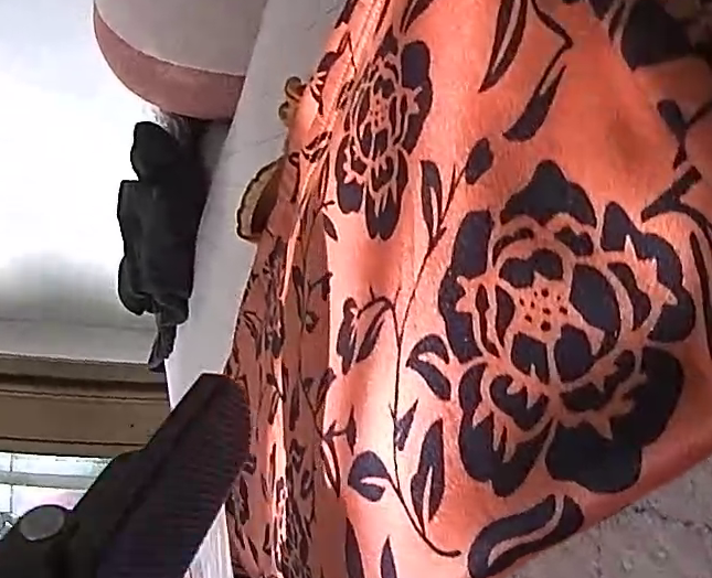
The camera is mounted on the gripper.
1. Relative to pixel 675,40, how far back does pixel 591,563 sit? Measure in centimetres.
5.8 centimetres
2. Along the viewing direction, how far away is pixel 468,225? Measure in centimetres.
16.0 centimetres
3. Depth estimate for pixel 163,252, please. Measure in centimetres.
83.6 centimetres
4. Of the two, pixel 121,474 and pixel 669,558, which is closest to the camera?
pixel 121,474
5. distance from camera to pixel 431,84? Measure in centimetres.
20.0 centimetres
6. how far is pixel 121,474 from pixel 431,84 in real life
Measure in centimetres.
15.0 centimetres
